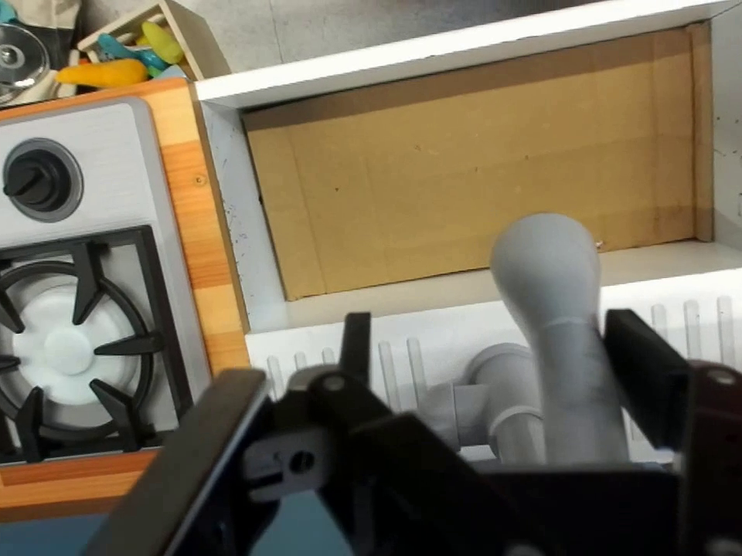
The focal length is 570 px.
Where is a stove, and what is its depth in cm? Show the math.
Position in the image: (54, 360)
Edge pixels: (21, 117), (59, 456)
Size in the image = sqrt((59 - 21)**2 + (456 - 117)**2) = 341 px
Physical size ~ 21.1 cm
Depth = focal length * physical size / size in the image = 570 * 21.1 / 341 = 35.3 cm
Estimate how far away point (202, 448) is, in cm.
9.8
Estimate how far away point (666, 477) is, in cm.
9.5
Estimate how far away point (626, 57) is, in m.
0.388
